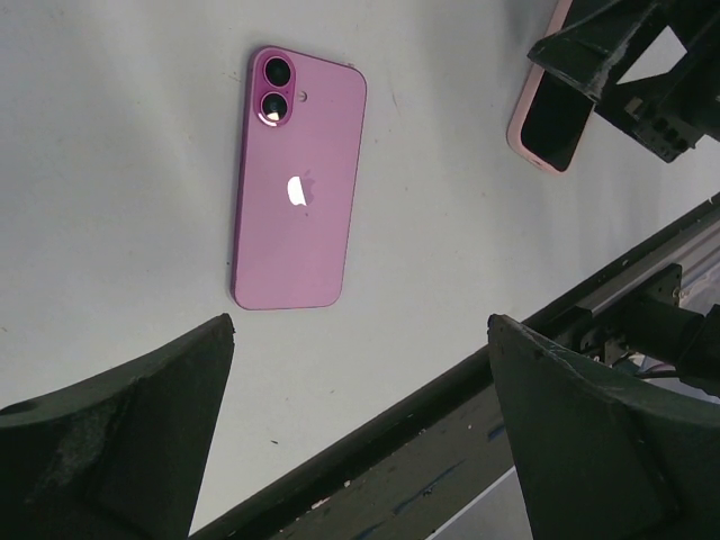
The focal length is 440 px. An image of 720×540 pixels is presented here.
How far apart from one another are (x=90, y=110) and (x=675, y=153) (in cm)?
36.3

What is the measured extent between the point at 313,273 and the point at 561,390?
20.0cm

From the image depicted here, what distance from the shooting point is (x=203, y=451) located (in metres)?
0.122

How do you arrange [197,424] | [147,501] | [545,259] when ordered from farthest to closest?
[545,259] → [197,424] → [147,501]

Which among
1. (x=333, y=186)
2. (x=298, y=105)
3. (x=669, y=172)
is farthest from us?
(x=669, y=172)

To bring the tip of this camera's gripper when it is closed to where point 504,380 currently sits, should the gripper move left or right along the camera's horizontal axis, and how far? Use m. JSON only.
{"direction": "right", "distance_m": 0.044}

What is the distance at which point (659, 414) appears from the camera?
0.215ft

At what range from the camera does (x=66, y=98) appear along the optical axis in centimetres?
19.4

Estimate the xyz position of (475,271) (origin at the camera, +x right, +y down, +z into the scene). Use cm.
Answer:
(9.2, -0.2, 36.2)

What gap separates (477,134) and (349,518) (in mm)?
318

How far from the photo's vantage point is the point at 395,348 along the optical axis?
33.7cm

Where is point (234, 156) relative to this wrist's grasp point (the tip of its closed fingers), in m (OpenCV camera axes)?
(-0.069, -0.081, 0.089)

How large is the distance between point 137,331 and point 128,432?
16.9 cm

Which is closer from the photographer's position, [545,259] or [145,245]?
[145,245]

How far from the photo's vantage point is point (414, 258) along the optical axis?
32.4 centimetres

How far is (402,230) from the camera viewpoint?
12.27 inches

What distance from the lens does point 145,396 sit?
0.091 metres

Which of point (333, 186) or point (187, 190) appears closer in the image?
point (187, 190)

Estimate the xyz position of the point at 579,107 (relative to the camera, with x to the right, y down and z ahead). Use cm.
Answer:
(17.7, -13.6, 35.8)

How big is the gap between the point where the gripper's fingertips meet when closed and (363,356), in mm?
179

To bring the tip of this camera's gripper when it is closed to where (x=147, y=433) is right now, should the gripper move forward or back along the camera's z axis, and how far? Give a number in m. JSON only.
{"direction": "back", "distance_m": 0.057}

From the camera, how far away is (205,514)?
0.288m

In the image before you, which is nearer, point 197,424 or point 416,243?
point 197,424

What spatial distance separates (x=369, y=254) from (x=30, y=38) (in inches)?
8.08

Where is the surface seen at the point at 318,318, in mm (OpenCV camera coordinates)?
(-30, 30, 294)

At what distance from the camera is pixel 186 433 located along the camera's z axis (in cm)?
11.1

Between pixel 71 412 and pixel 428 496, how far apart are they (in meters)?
0.390
